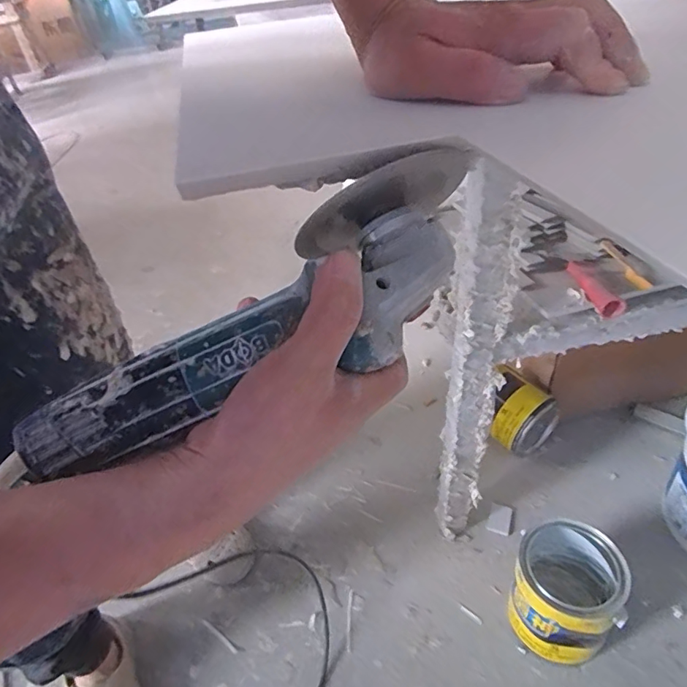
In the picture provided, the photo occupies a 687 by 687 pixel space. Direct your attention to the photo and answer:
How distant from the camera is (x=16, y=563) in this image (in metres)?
0.203

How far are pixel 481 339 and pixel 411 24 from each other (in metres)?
0.410

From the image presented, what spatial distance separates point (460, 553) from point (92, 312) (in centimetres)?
72.2

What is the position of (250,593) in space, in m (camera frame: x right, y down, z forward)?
(-0.167, 0.447, 0.887)

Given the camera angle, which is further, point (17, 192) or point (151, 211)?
point (151, 211)

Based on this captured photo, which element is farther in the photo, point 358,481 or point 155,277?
point 155,277

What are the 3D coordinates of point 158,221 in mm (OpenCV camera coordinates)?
(-824, -547, 2210)

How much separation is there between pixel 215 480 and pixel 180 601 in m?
0.806

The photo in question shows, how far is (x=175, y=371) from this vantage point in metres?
0.258

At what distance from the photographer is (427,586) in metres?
0.856

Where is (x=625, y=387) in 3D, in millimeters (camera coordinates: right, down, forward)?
(634, 100, 1114)

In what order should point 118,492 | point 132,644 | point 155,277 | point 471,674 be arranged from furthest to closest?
point 155,277
point 132,644
point 471,674
point 118,492

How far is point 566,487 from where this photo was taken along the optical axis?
3.198 feet

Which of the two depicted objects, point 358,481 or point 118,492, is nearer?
point 118,492

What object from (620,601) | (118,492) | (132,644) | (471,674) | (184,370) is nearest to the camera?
(118,492)

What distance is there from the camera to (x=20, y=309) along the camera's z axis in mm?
499

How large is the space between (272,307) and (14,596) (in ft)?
0.541

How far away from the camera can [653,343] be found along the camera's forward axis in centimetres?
112.1

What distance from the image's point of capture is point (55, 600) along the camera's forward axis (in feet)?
0.658

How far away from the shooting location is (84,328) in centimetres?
55.7

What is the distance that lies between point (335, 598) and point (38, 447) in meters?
0.726

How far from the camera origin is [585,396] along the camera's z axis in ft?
3.688

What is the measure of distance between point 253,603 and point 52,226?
0.700 meters
